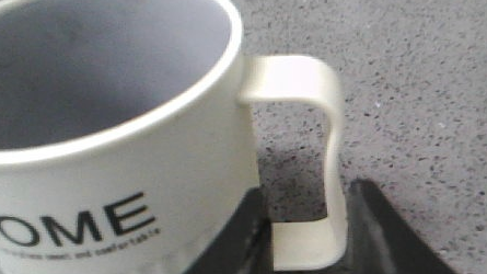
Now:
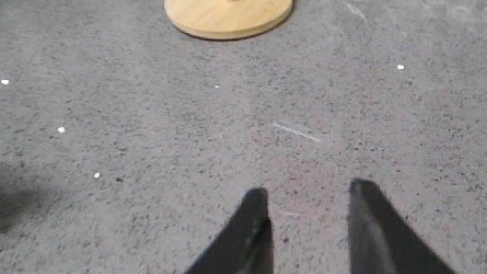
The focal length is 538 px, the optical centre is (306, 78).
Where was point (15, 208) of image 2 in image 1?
hidden
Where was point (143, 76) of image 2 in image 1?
[474, 35]
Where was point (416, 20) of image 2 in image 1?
out of view
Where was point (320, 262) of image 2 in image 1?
out of view
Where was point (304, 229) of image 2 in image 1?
out of view
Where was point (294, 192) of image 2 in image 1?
out of view
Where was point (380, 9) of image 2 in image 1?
out of view
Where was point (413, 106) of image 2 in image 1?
out of view
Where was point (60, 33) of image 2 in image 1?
out of view
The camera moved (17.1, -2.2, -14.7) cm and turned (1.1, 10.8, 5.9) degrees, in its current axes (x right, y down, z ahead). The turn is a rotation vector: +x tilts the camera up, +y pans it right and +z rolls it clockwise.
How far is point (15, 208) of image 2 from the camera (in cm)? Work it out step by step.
Match in image 1: hidden, so can't triangulate
Depth by eye ~ 34.6 cm
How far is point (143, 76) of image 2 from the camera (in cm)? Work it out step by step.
Match in image 1: (474, 35)
Lens distortion: small
With the camera's turn undone = (474, 35) rotated by (-1.1, -10.8, -5.9) degrees = (363, 36)
Shift in x = 363 - 143 = 220 px
Pixels from centre = 363 - 306 = 57 px
Depth = (focal length * move right - pixels from centre * move ahead) / shift = (538 * 17.1 - 57 * (-14.7)) / 220 = (9199.8 - (-837.9)) / 220 = 10037.7 / 220 = 45.6 cm
